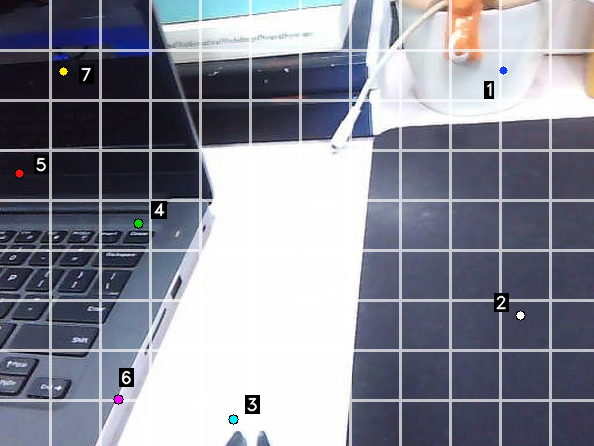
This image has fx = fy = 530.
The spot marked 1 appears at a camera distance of three hundred thirty-nine millimetres.
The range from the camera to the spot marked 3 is two hundred fifteen millimetres.
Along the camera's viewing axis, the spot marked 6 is two hundred nineteen millimetres out.
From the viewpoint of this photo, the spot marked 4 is three hundred two millimetres away.
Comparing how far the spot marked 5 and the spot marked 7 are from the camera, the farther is the spot marked 5.
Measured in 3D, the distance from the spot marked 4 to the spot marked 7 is eighty-seven millimetres.
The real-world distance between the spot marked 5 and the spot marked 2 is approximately two hundred ninety millimetres.
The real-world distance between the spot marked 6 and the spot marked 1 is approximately two hundred ninety-two millimetres.
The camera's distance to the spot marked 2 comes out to two hundred thirty-one millimetres.
